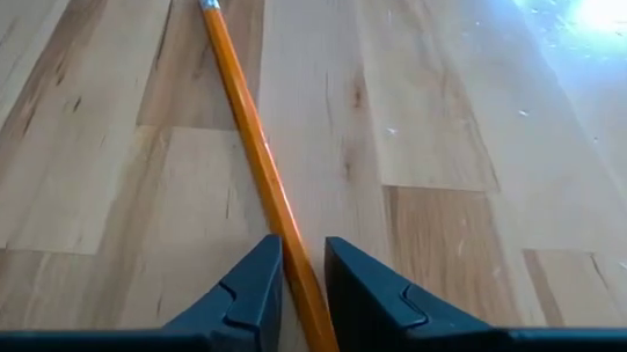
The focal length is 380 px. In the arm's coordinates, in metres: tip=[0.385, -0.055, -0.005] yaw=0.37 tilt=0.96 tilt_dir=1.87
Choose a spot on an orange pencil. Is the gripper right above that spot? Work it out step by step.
Orange pencil: pixel (264, 176)
Spot straight below the gripper: (309, 250)
Offset right in the image ≈ -0.013 m
Offset up in the image ≈ 0.024 m
Image right, in the arm's axes = (cos(yaw), sin(yaw)) = (cos(0.37), sin(0.37)) = (0.932, 0.362)
Image up, in the arm's axes = (-sin(yaw), cos(yaw)) = (-0.362, 0.932)
Move = offset right × image right + offset up × image up = -0.013 × (0.932, 0.362) + 0.024 × (-0.362, 0.932) = (-0.021, 0.018) m
Target = tip + move = (0.385, -0.055) + (-0.021, 0.018) = (0.364, -0.037) m
Distance to move = √((-0.021)² + 0.018²) = 0.028 m
Lined up (within 0.02 m)? 0.028 ≥ 0.02, so no
